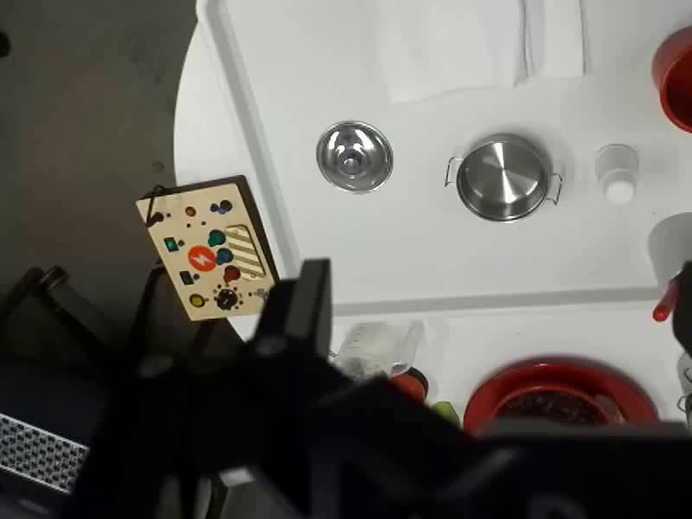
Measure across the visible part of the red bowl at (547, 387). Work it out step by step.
True size ≈ 22.3 cm
Edge pixels: (471, 395), (642, 386)
Size in pixels = sqrt((642 - 471)^2 + (395 - 386)^2) = 171 px
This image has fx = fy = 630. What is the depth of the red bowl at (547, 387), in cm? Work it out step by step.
Depth = focal length * true size / size in pixels = 630 * 22.3 / 171 = 82.2 cm
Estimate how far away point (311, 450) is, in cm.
9.8
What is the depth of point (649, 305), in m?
0.75
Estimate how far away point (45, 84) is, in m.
1.63
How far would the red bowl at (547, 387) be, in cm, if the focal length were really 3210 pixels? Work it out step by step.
Depth = focal length * true size / size in pixels = 3210 * 22.3 / 171 = 418.6 cm
